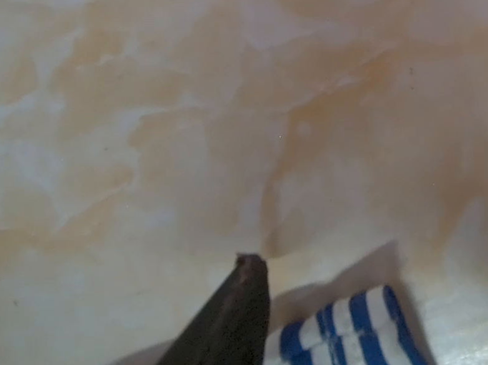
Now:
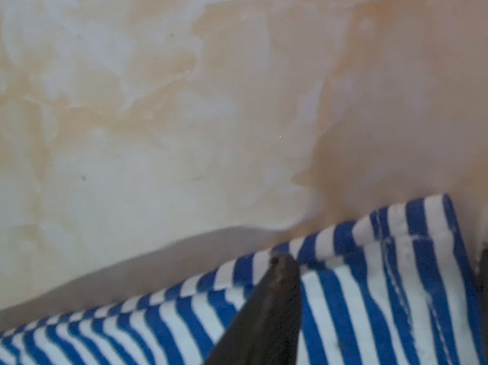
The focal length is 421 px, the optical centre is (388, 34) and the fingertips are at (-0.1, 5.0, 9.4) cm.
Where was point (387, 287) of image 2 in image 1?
out of view
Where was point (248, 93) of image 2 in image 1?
[188, 201]
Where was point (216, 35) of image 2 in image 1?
[153, 146]
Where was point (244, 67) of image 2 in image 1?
[183, 175]
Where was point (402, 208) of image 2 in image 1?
[345, 303]
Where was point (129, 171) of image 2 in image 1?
[66, 291]
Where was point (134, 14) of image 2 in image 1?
[66, 130]
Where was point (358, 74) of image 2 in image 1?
[298, 175]
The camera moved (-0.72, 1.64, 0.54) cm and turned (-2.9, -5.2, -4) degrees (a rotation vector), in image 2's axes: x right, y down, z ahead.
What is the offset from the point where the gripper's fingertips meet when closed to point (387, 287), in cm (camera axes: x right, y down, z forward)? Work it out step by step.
Same point in image 1: out of view, so can't triangulate
Estimated depth ≈ 10.0 cm
Right of the camera ≈ 0.0 cm
Down from the camera ≈ 5.6 cm
Offset = (right, down, depth) − fingertips = (0.0, 5.6, 10.0) − (-0.1, 5.0, 9.4) = (0.1, 0.6, 0.6) cm
Would the fingertips close on that exact spot? yes
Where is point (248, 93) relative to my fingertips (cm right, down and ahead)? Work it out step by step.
Same point in image 1: (188, 201)
Lens distortion: small, but non-square pixels can throw off triangulation
Estimated depth ≈ 10.3 cm
Right of the camera = (x − centre x) × depth ÷ focal length = (248 − 388) × 10.3 ÷ 421 = -3.4 cm
Down from the camera = (y − centre y) × depth ÷ focal length = (93 − 34) × 10.3 ÷ 421 = 1.4 cm
Offset = (right, down, depth) − fingertips = (-3.4, 1.4, 10.3) − (-0.1, 5.0, 9.4) = (-3.3, -3.6, 0.9) cm
Would the fingertips close on that exact spot? no
